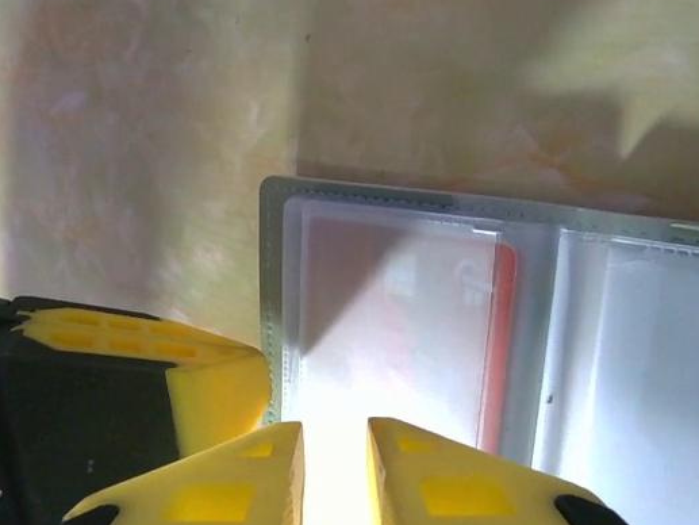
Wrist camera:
Depth check: which is nearer the camera, point (244, 309) or point (407, 171)?
Point (407, 171).
How far from point (294, 340) is point (534, 229)?
Roughly 7.5 centimetres.
What's the range from the camera to point (294, 340)?
Roughly 15.3 centimetres.
